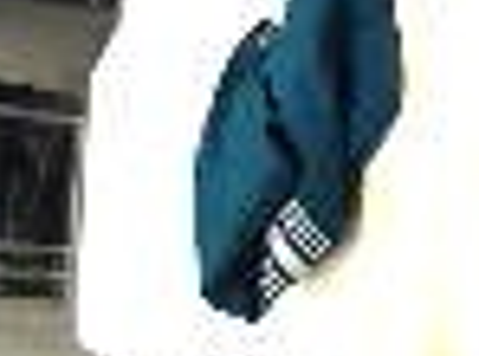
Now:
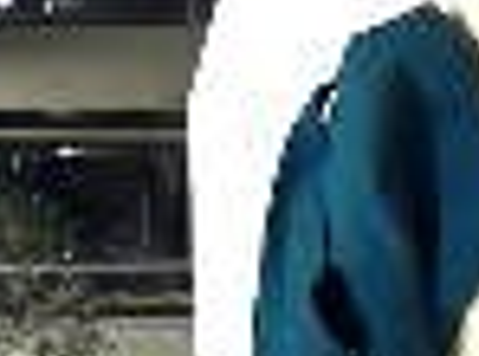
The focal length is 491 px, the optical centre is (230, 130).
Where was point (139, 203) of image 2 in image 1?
[8, 182]
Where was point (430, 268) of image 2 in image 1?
[346, 123]
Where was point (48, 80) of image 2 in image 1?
out of view
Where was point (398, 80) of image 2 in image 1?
out of view
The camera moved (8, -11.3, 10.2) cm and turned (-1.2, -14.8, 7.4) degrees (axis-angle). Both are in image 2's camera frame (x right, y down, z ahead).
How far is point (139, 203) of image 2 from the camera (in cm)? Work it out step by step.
Same point in image 1: (8, 182)
Lens distortion: too large to triangulate
Estimated depth: about 418.9 cm
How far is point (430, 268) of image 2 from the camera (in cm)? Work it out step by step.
Same point in image 1: (346, 123)
Lens distortion: too large to triangulate
Estimated depth: about 26.8 cm
